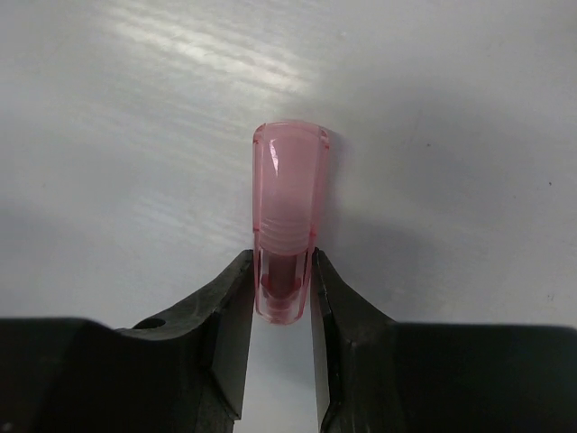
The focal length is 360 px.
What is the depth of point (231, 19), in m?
0.128
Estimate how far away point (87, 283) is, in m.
0.164
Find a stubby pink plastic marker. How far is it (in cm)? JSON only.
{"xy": [291, 149], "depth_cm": 12.7}
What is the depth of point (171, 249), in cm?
15.6
